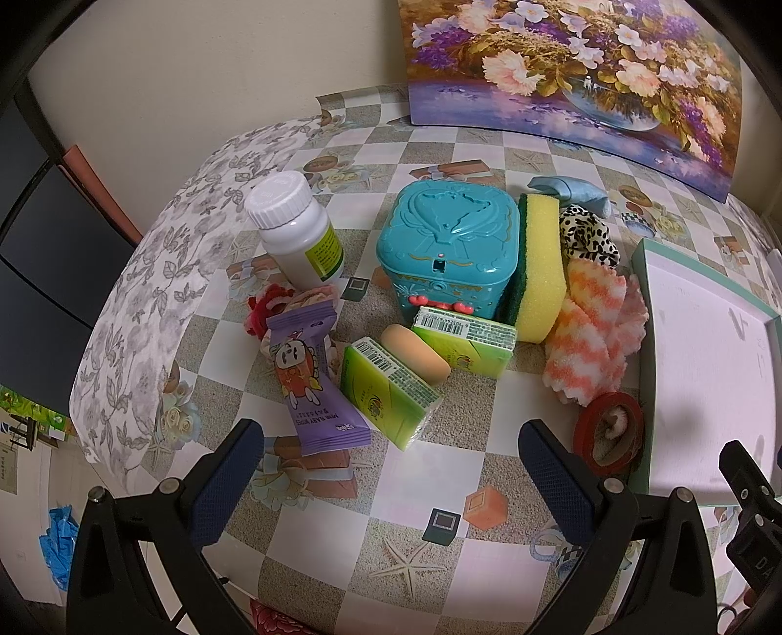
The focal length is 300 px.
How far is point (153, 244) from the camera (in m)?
0.391
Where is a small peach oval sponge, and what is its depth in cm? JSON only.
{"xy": [416, 353], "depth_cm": 17.6}
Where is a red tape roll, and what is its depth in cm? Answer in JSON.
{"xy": [609, 430], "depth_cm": 15.8}
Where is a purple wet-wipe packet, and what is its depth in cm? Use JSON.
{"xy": [313, 376], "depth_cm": 16.9}
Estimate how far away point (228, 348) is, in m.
0.257
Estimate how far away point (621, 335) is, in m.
0.170
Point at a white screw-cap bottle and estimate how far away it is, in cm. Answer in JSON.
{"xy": [298, 229], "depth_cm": 20.1}
